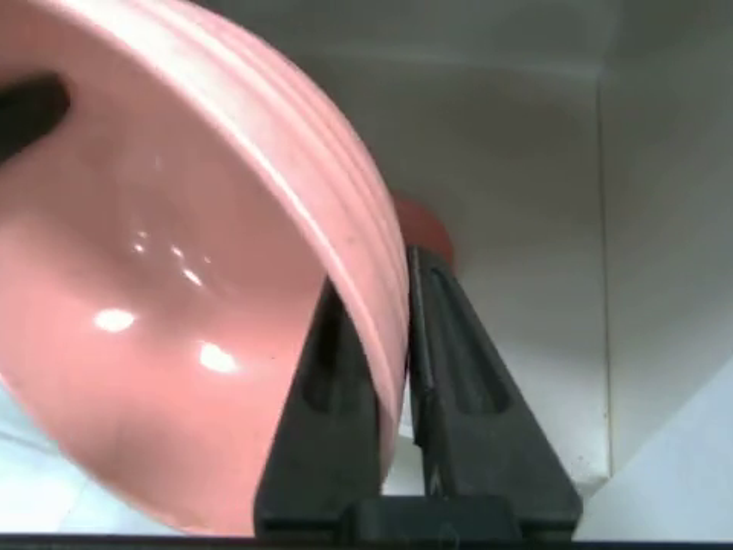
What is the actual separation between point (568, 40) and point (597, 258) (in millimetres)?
288

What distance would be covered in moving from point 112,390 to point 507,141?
1.660 ft

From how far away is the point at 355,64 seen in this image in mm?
655

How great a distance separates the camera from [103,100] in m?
0.135

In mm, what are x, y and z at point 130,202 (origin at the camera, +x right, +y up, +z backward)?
(-76, 23, -157)

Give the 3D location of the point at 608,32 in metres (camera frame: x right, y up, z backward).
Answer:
(0.267, 0.268, -0.555)

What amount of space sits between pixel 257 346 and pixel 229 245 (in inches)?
1.39

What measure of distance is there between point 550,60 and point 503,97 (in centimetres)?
6.5

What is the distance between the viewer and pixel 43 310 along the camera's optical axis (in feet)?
0.518

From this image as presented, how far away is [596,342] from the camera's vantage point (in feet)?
1.227

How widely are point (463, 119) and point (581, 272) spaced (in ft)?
0.844

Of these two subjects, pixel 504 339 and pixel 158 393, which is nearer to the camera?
pixel 158 393

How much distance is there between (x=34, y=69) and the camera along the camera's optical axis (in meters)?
0.124

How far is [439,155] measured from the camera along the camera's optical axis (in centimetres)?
55.2

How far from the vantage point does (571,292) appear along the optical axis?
411mm

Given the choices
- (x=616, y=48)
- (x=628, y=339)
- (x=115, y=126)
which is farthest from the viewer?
(x=616, y=48)

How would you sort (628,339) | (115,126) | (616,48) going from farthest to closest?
(616,48) > (628,339) > (115,126)

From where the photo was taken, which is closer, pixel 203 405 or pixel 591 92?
pixel 203 405

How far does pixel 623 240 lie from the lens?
39.1 centimetres

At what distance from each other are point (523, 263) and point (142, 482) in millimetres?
356

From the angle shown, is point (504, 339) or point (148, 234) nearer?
point (148, 234)

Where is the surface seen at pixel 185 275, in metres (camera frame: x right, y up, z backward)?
(-0.062, 0.000, -0.167)

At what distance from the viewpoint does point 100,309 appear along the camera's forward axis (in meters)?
0.166
